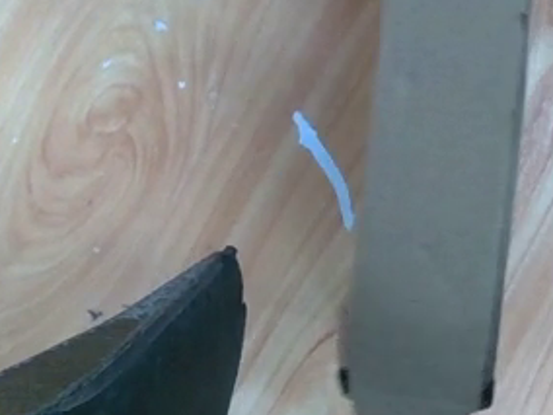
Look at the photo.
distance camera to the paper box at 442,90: 13.8 cm
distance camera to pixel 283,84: 22.5 cm
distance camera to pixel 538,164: 22.2 cm
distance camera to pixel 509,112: 13.6 cm
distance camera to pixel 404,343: 14.2 cm
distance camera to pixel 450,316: 14.0 cm
